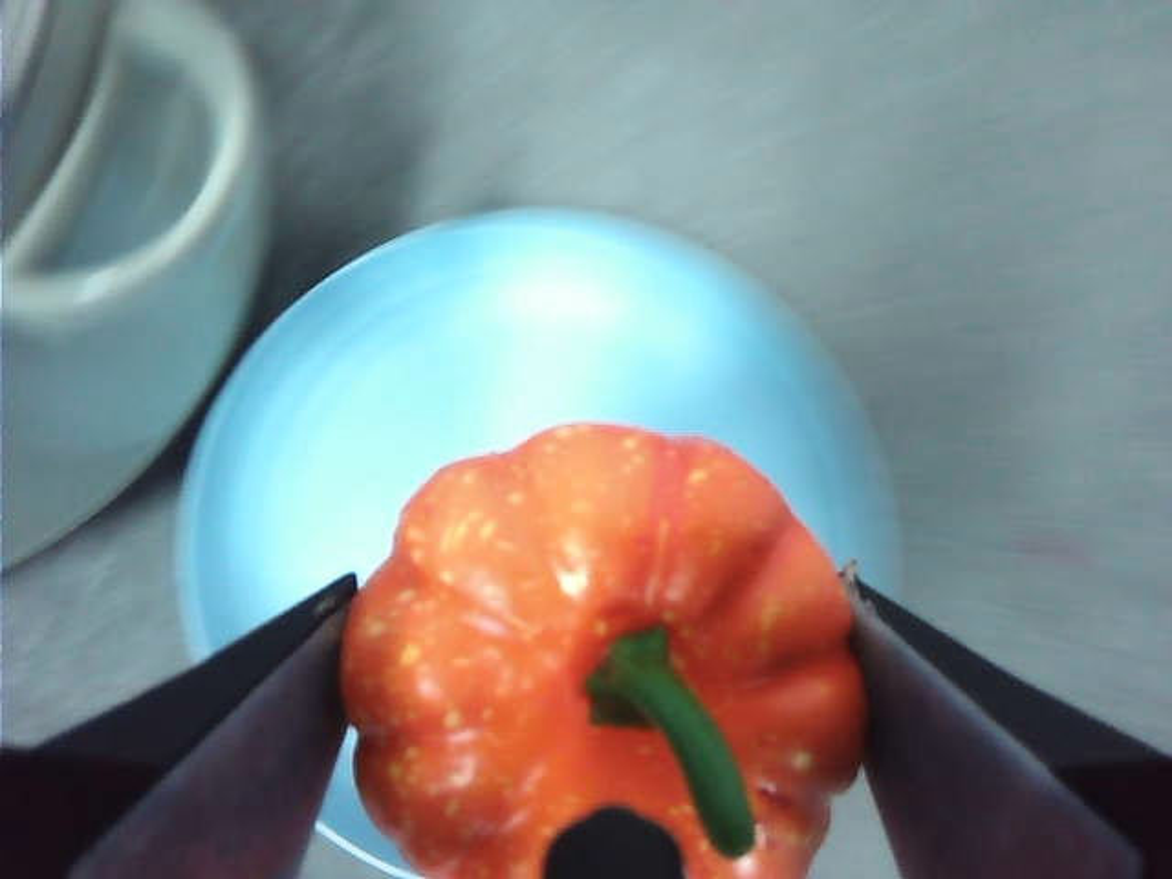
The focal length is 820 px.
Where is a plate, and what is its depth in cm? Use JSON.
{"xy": [473, 334], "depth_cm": 28.0}
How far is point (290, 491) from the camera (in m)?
0.263
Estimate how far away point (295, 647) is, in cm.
10.2
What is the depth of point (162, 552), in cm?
26.5
